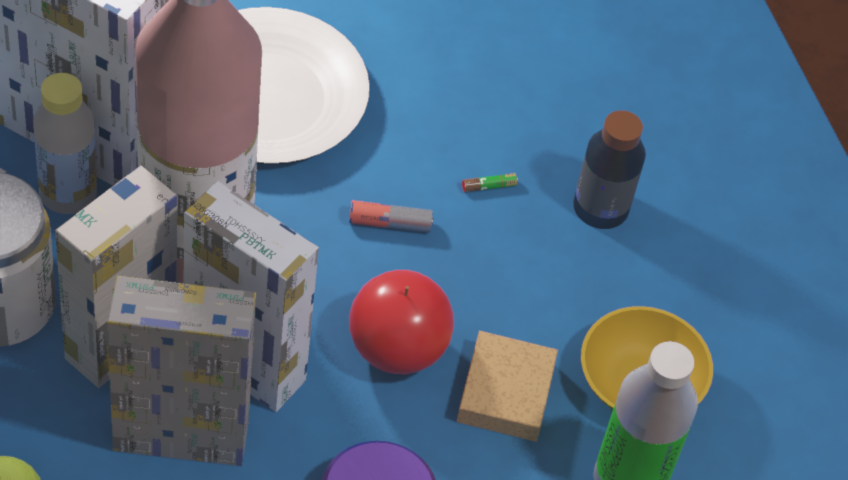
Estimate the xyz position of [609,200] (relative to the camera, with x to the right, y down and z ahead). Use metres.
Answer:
(0.147, -0.031, 1.682)

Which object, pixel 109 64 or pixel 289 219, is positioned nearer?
pixel 109 64

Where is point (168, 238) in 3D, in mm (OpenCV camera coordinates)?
(-183, -1, 1518)

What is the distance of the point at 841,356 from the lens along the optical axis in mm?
1663

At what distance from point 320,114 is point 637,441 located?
0.43 meters

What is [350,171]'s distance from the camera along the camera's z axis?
172.2 centimetres

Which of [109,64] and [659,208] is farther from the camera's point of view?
[659,208]

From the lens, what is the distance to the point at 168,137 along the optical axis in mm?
1493

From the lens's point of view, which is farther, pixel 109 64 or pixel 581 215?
pixel 581 215

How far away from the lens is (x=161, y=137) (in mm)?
1498

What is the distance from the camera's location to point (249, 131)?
1516 mm

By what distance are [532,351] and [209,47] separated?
359 mm

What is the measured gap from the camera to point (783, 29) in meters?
2.72

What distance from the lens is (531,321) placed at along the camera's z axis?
1.65m

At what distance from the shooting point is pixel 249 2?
181.8cm

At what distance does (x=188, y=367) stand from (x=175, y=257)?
123mm

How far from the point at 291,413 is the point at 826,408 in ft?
1.35
